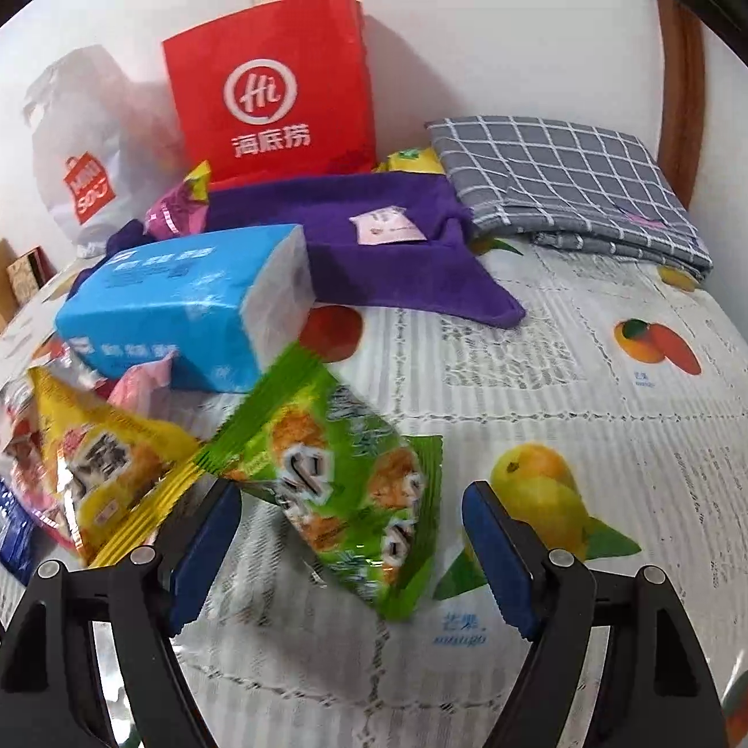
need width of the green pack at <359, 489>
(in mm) about 44 mm
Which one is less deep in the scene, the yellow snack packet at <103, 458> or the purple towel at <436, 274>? the yellow snack packet
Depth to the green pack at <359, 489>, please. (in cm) about 10.4 cm
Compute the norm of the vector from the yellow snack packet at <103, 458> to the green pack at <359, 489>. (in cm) about 8.9 cm
